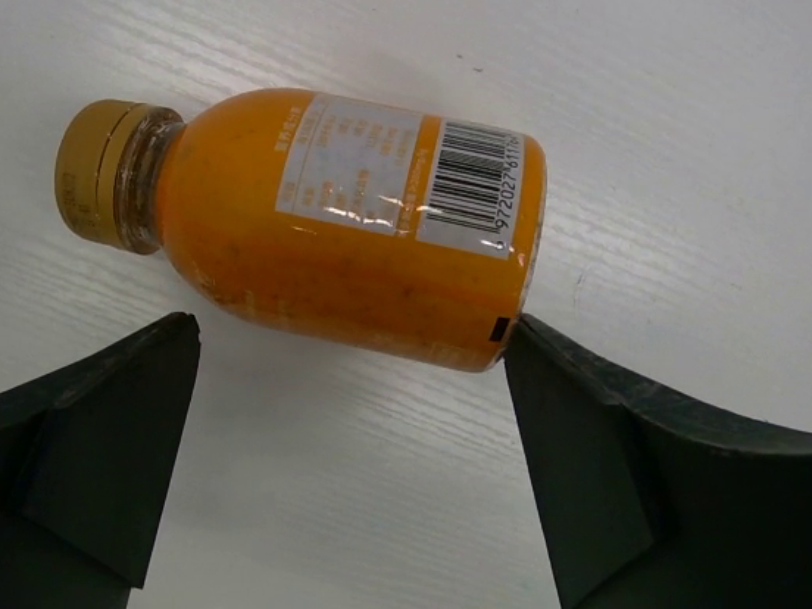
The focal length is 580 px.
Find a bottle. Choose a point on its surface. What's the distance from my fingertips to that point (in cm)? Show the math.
Where the fingertips would meet: at (350, 327), depth ~ 14.9 cm
Bottle: at (367, 225), depth ~ 11.7 cm
Ahead = object depth - fingertip depth = 11.7 - 14.9 = -3.2 cm
Right of the fingertips ~ 0.5 cm
Down from the fingertips ~ -2.4 cm
Distance = sqrt(ahead**2 + right**2 + down**2) = sqrt((-3.2)**2 + 0.5**2 + (-2.4)**2) = 4.0 cm
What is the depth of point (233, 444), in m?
0.19
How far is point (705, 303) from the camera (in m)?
0.21
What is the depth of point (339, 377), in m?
0.20
